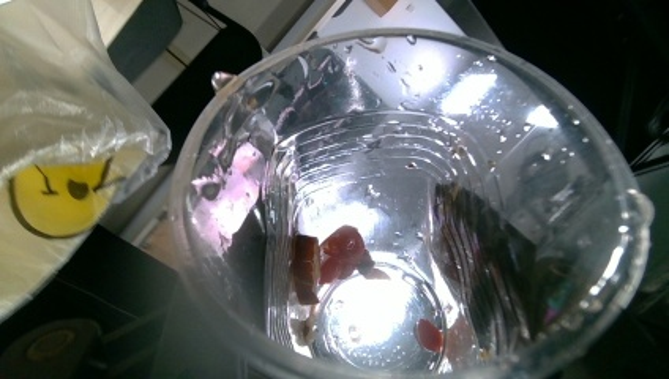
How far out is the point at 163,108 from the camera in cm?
96.3

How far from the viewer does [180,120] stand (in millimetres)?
954

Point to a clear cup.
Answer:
(409, 196)
